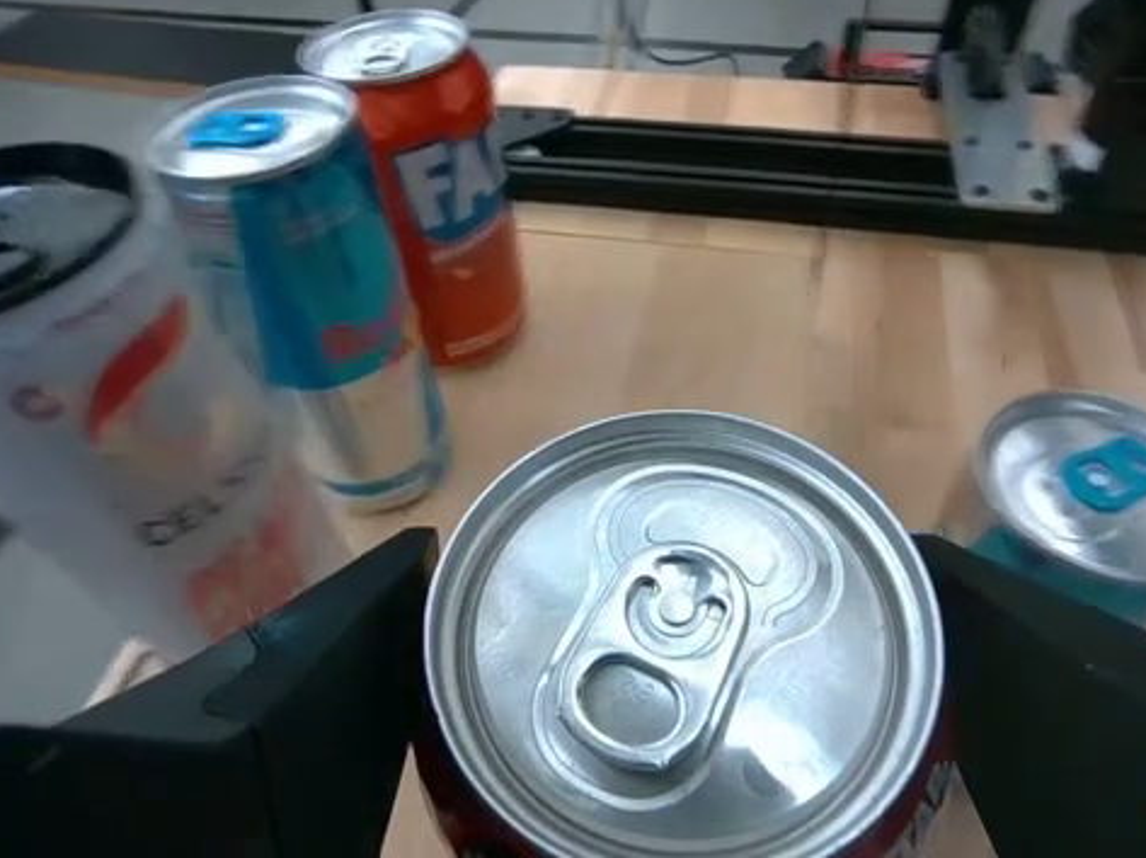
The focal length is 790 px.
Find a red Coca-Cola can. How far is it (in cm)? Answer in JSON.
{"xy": [686, 638], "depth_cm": 8.2}
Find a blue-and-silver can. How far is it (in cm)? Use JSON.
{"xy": [258, 153], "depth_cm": 18.9}
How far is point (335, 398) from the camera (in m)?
0.23
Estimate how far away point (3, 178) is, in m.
0.14
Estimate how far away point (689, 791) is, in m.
0.07
